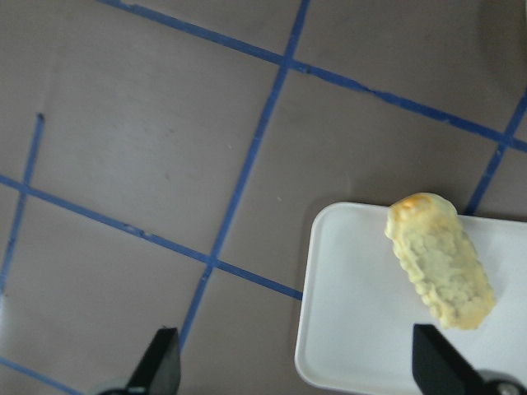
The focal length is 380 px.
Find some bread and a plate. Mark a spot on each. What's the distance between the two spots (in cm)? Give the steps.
Bread: at (434, 250), depth ≈ 36.3 cm
Plate: at (363, 306), depth ≈ 43.1 cm
Gap across the image ≈ 8.8 cm
Depth gap = 43.1 − 36.3 = 6.8 cm
Straight-line distance = √(gap across the image² + depth gap²) = √(8.8² + 6.8²) = 11.1 cm
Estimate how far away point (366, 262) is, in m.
0.422
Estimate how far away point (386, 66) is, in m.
0.385
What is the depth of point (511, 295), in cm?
41.0
